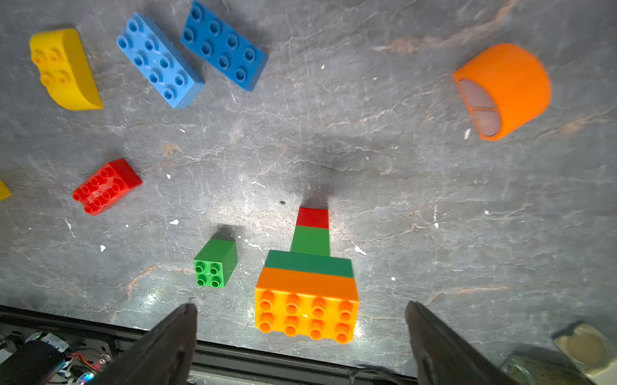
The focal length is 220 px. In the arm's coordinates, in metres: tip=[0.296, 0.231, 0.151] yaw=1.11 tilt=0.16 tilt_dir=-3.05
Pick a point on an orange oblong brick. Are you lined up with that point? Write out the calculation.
Orange oblong brick: at (502, 82)
Where the gripper would land: (315, 195)
Offset right in the picture: about 0.132 m
Offset up in the picture: about 0.098 m
Picture right, in the arm's axes = (cos(yaw), sin(yaw)) = (cos(1.11), sin(1.11)) = (0.445, 0.896)
Picture up, in the arm's axes = (-sin(yaw), cos(yaw)) = (-0.896, 0.445)
Move = offset right * picture right + offset up * picture up = 0.132 * (0.445, 0.896) + 0.098 * (-0.896, 0.445) = (-0.029, 0.162) m
Goal = tip + move = (0.296, 0.231) + (-0.029, 0.162) = (0.267, 0.393) m
Length of the move = sqrt((-0.029)^2 + 0.162^2) = 0.165 m
Lined up (within 0.02 m)? 0.165 >= 0.02, so no
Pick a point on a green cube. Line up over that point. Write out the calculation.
Green cube: at (311, 239)
Where the gripper would land: (315, 195)
Offset right in the picture: about 0.000 m
Offset up in the picture: about -0.017 m
Picture right, in the arm's axes = (cos(yaw), sin(yaw)) = (cos(1.11), sin(1.11)) = (0.445, 0.896)
Picture up, in the arm's axes = (-sin(yaw), cos(yaw)) = (-0.896, 0.445)
Move = offset right * picture right + offset up * picture up = 0.000 * (0.445, 0.896) + (-0.017) * (-0.896, 0.445) = (0.015, -0.008) m
Goal = tip + move = (0.296, 0.231) + (0.015, -0.008) = (0.311, 0.223) m
Length of the move = sqrt(0.015^2 + (-0.008)^2) = 0.017 m
Lined up already (within 0.02 m)? 0.017 < 0.02, so yes
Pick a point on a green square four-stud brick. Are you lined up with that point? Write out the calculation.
Green square four-stud brick: at (215, 262)
Where the gripper would land: (315, 195)
Offset right in the picture: about -0.102 m
Offset up in the picture: about -0.060 m
Picture right, in the arm's axes = (cos(yaw), sin(yaw)) = (cos(1.11), sin(1.11)) = (0.445, 0.896)
Picture up, in the arm's axes = (-sin(yaw), cos(yaw)) = (-0.896, 0.445)
Move = offset right * picture right + offset up * picture up = -0.102 * (0.445, 0.896) + (-0.060) * (-0.896, 0.445) = (0.008, -0.118) m
Goal = tip + move = (0.296, 0.231) + (0.008, -0.118) = (0.304, 0.113) m
Length of the move = sqrt(0.008^2 + (-0.118)^2) = 0.118 m
Lined up (within 0.02 m)? 0.118 >= 0.02, so no
